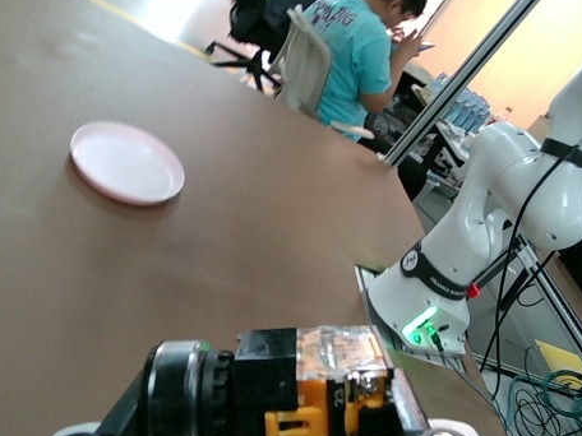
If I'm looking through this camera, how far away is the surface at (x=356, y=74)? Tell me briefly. Approximately 1.982 m.
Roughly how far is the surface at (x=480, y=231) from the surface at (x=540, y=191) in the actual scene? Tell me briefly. Roughly 0.151 m in a straight line.
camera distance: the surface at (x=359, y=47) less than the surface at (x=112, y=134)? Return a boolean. false
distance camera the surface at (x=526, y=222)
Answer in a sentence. The depth is 0.722 m.
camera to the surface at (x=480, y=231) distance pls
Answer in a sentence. It's 0.834 m away.
